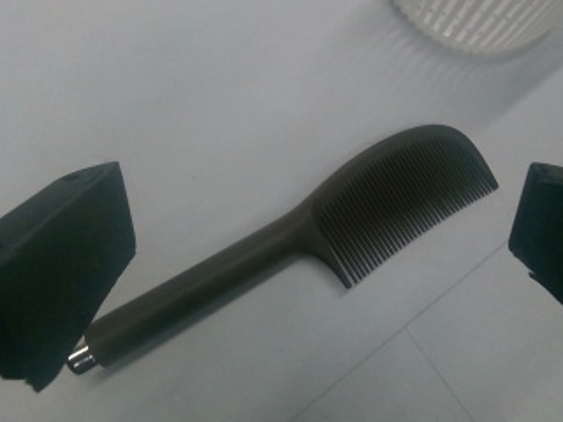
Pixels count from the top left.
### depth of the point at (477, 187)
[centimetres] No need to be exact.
Maybe 20 cm.

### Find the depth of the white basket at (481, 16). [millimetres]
Estimated at 192 mm.

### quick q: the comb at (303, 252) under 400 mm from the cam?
yep

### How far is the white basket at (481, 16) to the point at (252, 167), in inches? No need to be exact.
approx 6 in

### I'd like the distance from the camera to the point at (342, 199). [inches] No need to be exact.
The camera is 7 in from the point at (342, 199).

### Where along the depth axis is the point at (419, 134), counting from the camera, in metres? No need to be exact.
I'd say 0.20 m.

